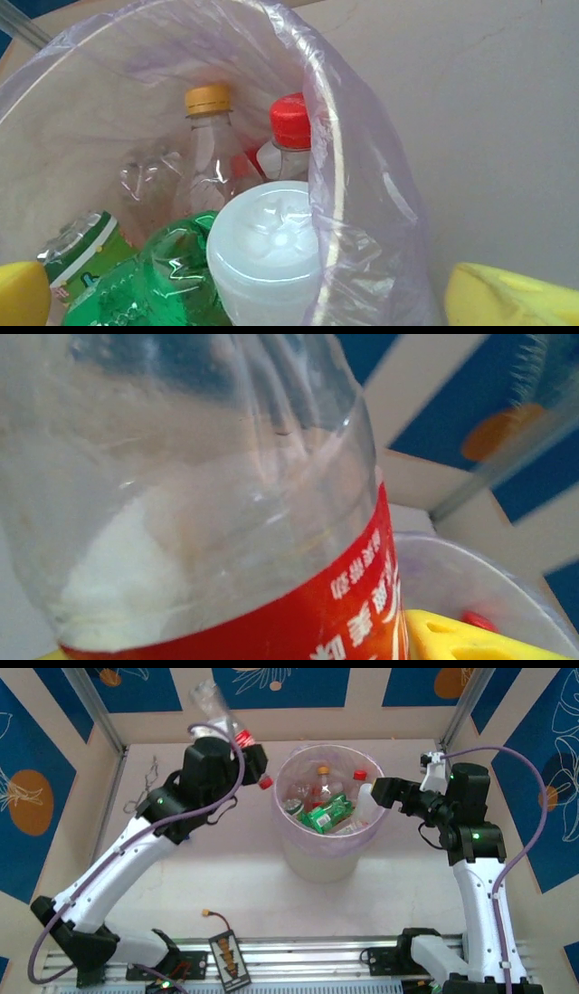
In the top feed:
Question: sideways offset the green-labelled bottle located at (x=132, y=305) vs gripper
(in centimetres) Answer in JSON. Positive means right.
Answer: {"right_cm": -6}

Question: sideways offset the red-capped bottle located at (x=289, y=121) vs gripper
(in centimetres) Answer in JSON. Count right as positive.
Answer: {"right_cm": 2}

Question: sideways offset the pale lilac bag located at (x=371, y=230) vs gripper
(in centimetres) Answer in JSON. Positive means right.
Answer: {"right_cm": 4}

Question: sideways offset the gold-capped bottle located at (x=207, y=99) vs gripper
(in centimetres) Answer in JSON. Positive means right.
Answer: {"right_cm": -3}

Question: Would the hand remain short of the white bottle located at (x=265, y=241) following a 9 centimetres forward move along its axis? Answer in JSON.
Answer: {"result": false}

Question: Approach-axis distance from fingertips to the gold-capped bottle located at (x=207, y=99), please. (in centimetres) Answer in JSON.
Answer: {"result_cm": 19}

